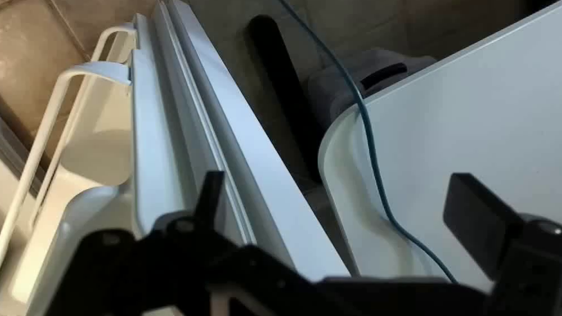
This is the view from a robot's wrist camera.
Question: Need depth of the surface at column 47, row 58 from the camera. Give it in cm. Reply in plain English.
Answer: I'd say 98.6 cm.

Question: What depth would a depth sensor at the camera report for the surface at column 466, row 185 in cm? Reply in plain English.
Answer: About 15.0 cm.

Question: How far away from the viewer does the surface at column 325, row 296 sit in cm? Reply in plain English.
Answer: Maybe 8.1 cm.

Question: how far away is the surface at column 552, row 257 from the camera in this shot
Give it in cm. Reply in plain English.
Answer: About 10.0 cm from the camera.

